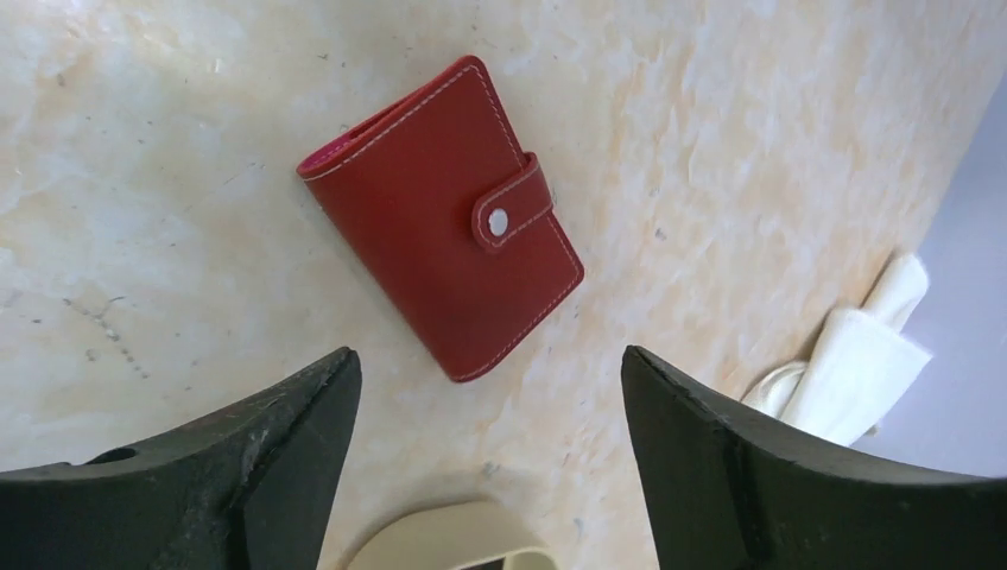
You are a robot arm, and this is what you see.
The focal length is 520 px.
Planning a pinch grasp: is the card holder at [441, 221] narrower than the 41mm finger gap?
No
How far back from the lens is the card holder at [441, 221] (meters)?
0.175m
